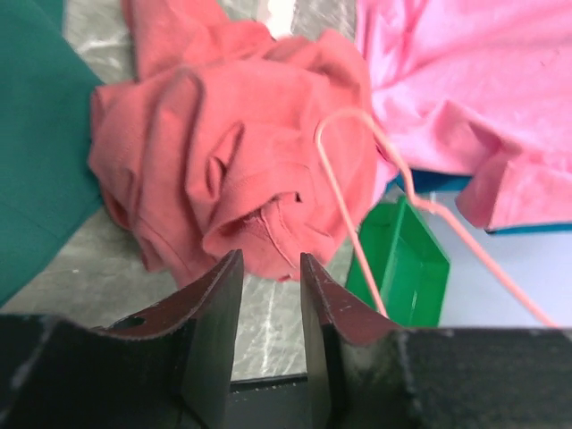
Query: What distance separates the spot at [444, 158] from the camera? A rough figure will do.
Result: 47 centimetres
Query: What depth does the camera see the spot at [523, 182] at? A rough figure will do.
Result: 39 centimetres
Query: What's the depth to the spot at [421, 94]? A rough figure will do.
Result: 49 centimetres
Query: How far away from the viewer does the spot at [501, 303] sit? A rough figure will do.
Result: 72 centimetres
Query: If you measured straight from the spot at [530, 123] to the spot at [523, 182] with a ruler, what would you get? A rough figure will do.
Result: 9 centimetres
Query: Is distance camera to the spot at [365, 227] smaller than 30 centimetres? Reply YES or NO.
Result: NO
